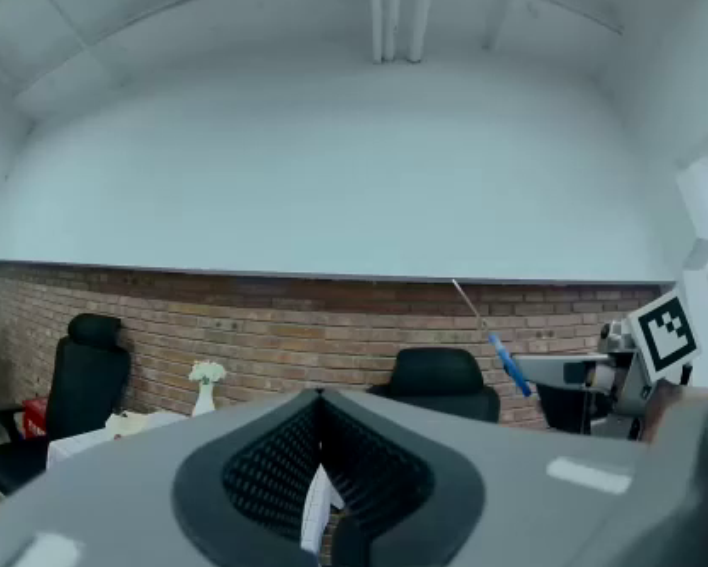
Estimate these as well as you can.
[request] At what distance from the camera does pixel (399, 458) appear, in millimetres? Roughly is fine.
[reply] 67
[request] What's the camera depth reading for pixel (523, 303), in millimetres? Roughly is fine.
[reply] 1112
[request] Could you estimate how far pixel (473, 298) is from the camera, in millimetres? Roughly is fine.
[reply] 1111
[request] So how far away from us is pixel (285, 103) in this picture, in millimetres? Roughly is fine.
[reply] 1160
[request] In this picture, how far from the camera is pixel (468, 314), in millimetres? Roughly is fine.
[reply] 1098
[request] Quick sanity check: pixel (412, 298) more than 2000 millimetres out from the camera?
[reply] No
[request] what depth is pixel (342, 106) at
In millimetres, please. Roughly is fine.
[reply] 1157
